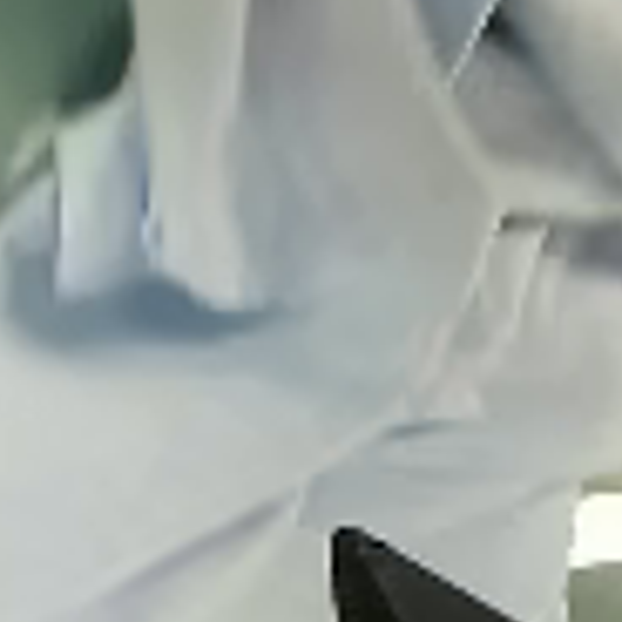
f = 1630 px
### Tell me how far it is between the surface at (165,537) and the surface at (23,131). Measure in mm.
Estimated: 94 mm.

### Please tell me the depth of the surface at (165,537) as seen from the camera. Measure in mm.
317 mm.

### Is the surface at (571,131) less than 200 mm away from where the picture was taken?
Nope.

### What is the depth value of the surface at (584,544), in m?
About 0.47 m from the camera.

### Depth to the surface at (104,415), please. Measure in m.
It's roughly 0.30 m from the lens.

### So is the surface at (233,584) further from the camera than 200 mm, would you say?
Yep.

